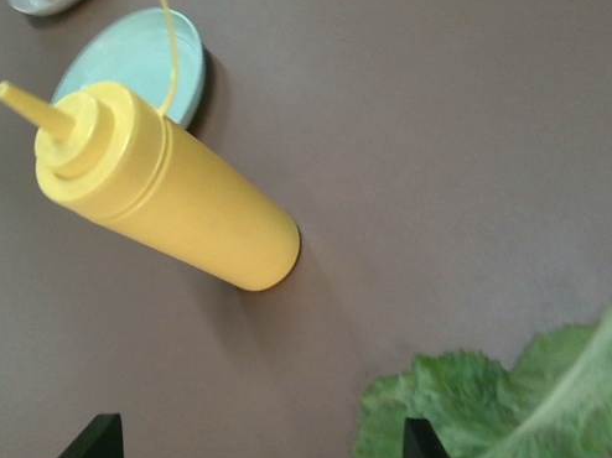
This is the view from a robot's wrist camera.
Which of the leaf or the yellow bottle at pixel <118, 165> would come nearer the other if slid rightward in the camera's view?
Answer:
the yellow bottle
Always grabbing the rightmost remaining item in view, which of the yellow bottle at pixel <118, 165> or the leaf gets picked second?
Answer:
the yellow bottle
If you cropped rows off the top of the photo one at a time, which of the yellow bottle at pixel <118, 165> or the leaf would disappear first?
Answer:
the yellow bottle
